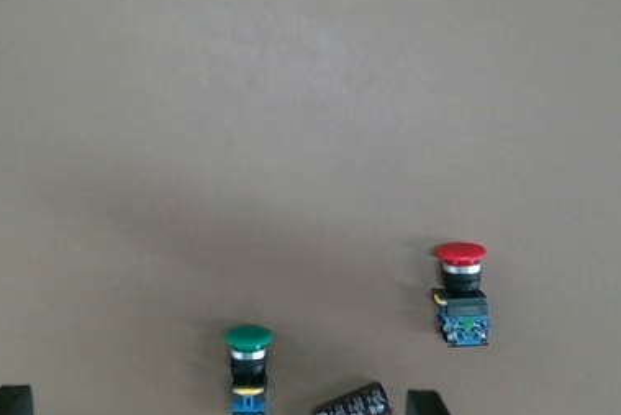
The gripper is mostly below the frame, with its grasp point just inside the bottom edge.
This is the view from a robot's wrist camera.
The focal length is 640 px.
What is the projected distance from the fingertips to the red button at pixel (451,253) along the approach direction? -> 33.4 cm
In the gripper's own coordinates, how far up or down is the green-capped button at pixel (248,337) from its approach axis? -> down 11.0 cm
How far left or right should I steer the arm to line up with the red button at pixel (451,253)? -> right 15.9 cm
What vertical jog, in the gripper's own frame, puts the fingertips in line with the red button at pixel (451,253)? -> down 4.1 cm
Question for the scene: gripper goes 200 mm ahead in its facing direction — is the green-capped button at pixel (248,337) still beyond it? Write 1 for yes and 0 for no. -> 1
